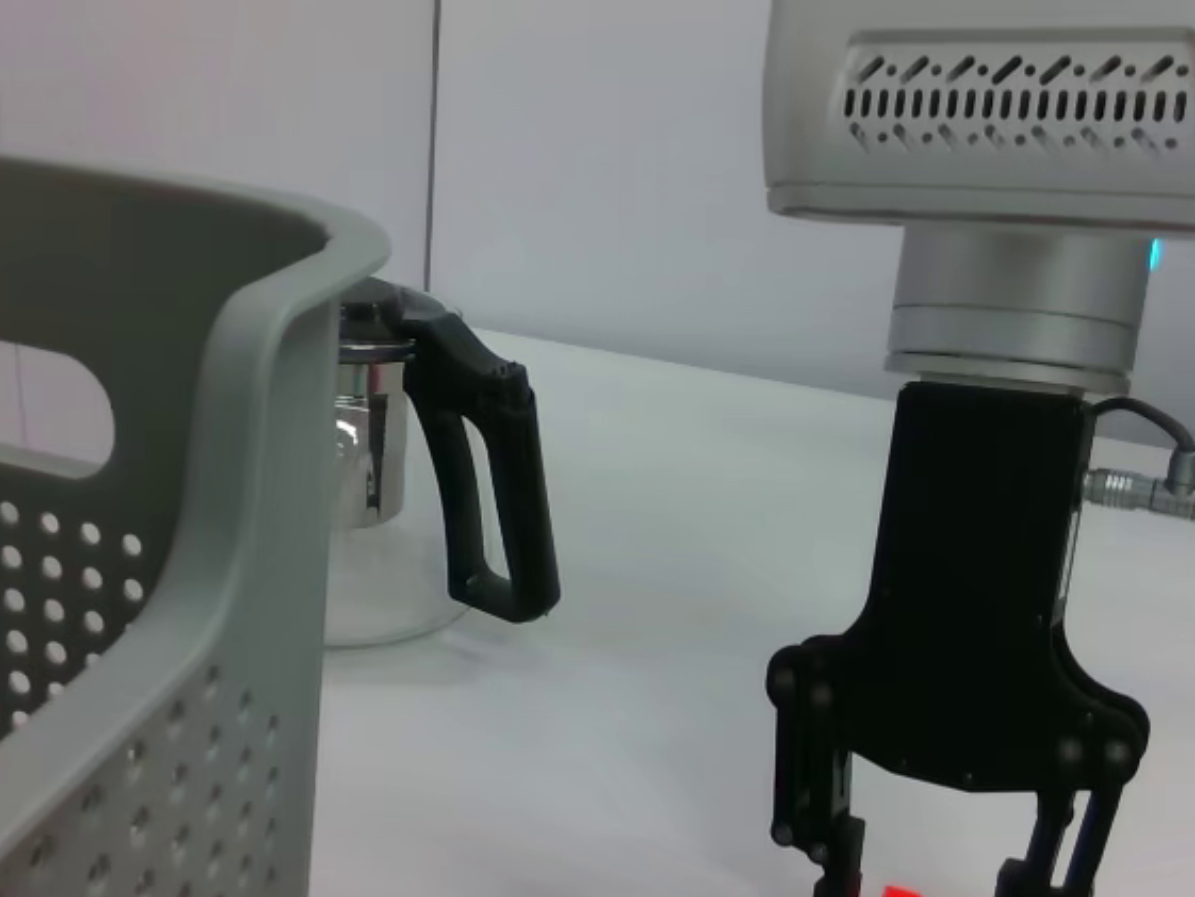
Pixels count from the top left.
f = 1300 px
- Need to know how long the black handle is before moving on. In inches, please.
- 4.2 inches end to end.
